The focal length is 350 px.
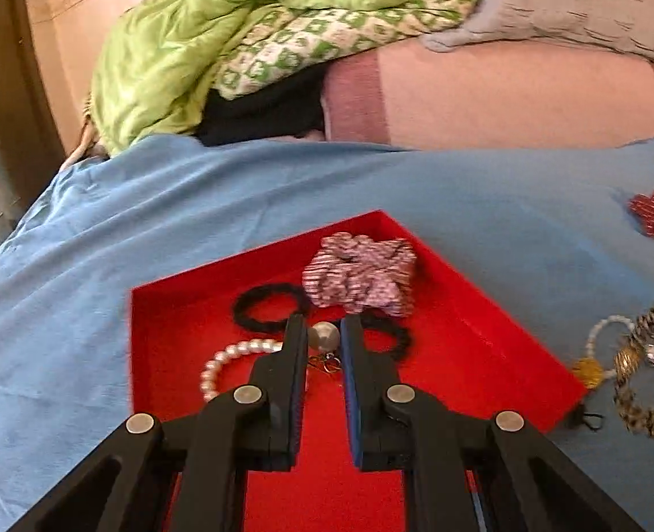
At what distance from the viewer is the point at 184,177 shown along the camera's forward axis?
453 mm

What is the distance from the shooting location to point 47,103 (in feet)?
2.417

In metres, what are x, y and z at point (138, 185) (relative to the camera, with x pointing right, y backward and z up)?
(-0.274, -0.448, 0.111)

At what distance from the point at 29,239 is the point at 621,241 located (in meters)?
0.790

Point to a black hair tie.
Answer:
(270, 304)

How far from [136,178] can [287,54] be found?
1.078 ft

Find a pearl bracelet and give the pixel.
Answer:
[236,359]

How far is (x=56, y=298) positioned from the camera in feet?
0.968

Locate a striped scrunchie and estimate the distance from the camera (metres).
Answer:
(362, 276), 0.254 metres

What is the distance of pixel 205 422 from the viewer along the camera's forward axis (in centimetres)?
7.1

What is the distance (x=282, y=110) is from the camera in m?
0.590

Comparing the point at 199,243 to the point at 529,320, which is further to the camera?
the point at 199,243

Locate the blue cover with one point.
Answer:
(499, 207)

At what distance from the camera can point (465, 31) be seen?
0.457m

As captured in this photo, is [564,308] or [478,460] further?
[564,308]

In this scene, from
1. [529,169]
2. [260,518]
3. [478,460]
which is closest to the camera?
[478,460]

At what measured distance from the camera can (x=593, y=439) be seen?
0.497 ft

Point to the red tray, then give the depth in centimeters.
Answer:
(167,310), 28.1 centimeters

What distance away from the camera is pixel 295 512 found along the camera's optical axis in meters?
0.156

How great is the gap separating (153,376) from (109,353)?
0.194 feet

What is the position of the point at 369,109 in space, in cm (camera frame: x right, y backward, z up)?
(7.0, -53.8, 25.6)

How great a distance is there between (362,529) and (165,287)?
0.758ft
